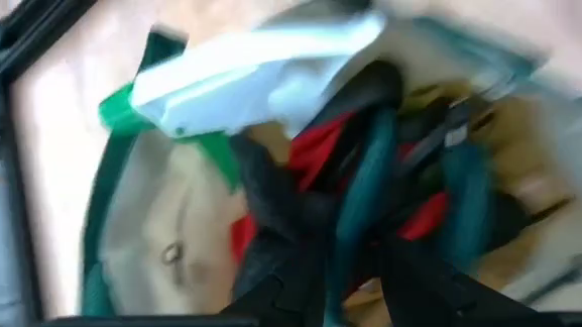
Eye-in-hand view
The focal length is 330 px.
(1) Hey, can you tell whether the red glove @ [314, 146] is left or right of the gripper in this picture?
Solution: Left.
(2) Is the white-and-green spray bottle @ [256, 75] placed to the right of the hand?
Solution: No.
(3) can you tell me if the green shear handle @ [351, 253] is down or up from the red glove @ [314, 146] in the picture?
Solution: Down.
